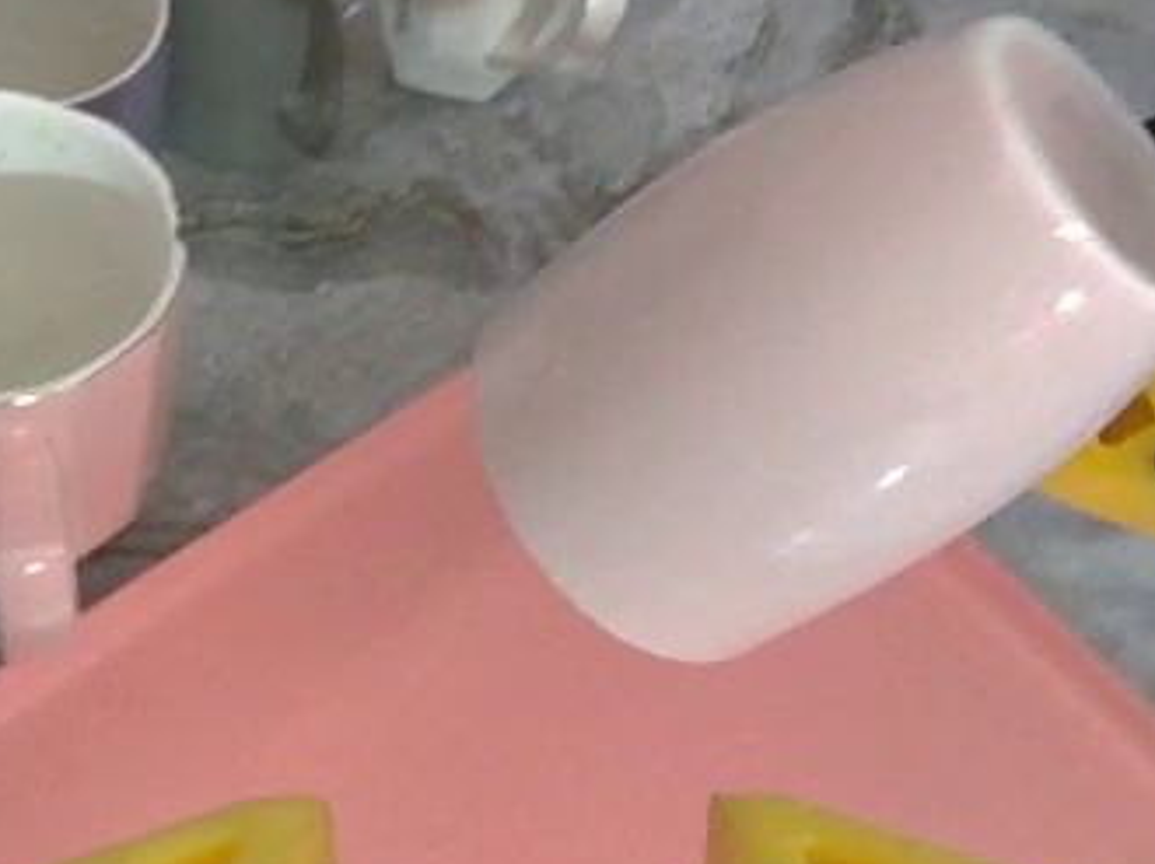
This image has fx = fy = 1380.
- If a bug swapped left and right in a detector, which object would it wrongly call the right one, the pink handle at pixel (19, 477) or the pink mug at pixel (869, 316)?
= the pink handle
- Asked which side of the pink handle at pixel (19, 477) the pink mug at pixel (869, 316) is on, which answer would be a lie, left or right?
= left
